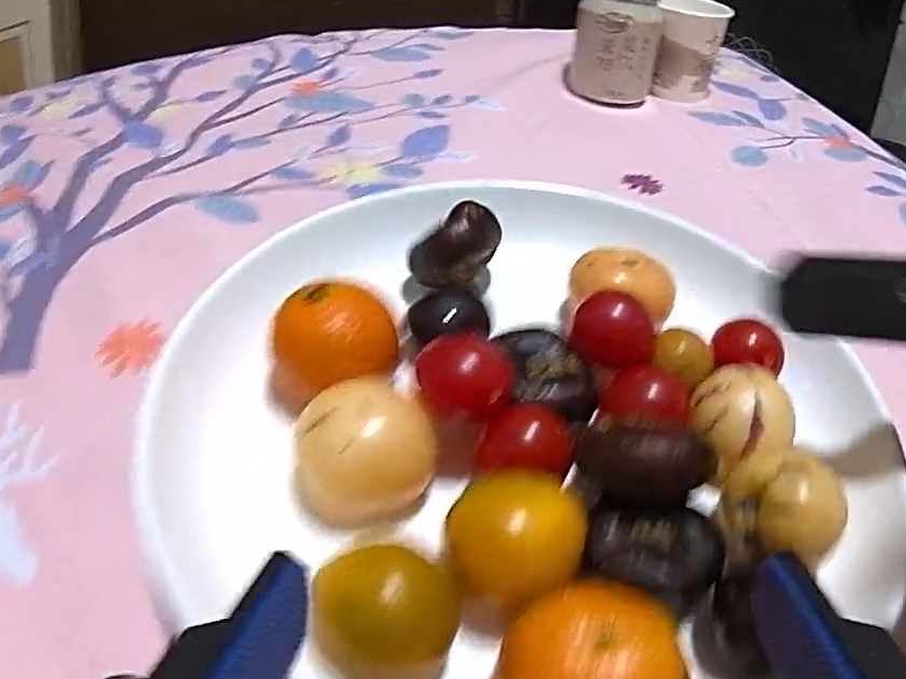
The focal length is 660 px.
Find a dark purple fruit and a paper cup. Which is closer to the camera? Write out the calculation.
Dark purple fruit: at (462, 246), depth ≈ 25.0 cm
Paper cup: at (693, 24), depth ≈ 45.5 cm
Comparison: 25.0 < 45.5
Answer: dark purple fruit
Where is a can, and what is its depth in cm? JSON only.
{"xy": [616, 43], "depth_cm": 44.2}
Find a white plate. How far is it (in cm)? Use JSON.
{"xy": [217, 507], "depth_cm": 18.2}
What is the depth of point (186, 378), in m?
0.20
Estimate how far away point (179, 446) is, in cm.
18.2
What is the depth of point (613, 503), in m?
0.19
